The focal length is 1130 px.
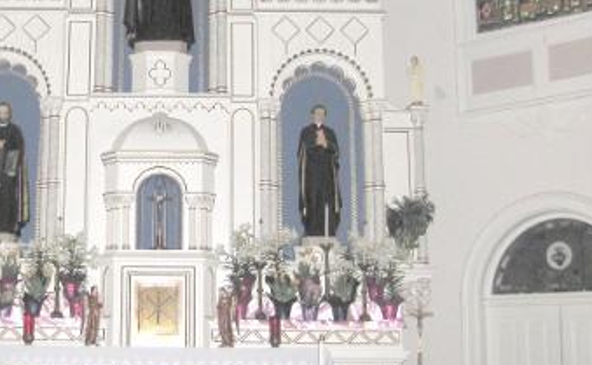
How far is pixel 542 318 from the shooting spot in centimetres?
1264

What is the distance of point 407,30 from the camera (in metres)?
13.8

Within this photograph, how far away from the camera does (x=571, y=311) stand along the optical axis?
40.9ft

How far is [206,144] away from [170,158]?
1.64ft

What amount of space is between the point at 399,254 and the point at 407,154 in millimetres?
1354

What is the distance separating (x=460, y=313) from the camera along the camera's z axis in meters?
12.9

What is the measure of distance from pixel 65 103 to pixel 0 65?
1030 mm

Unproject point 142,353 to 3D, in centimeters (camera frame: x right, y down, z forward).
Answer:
(-138, 155, 1010)

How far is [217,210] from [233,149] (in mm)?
695

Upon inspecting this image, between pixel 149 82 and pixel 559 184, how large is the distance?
457 centimetres

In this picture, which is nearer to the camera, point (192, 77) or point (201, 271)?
point (201, 271)

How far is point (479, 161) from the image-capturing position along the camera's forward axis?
42.9 ft

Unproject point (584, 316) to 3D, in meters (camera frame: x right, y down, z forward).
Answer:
(3.00, 1.42, 12.37)

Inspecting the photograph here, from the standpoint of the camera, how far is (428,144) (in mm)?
13394

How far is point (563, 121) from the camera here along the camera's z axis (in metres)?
12.6

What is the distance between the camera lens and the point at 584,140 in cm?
1248

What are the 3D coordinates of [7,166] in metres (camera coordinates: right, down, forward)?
(-3.18, -0.17, 12.22)

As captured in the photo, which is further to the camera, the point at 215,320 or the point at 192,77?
the point at 192,77

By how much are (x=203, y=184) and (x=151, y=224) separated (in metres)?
1.12

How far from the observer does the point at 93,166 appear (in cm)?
1211
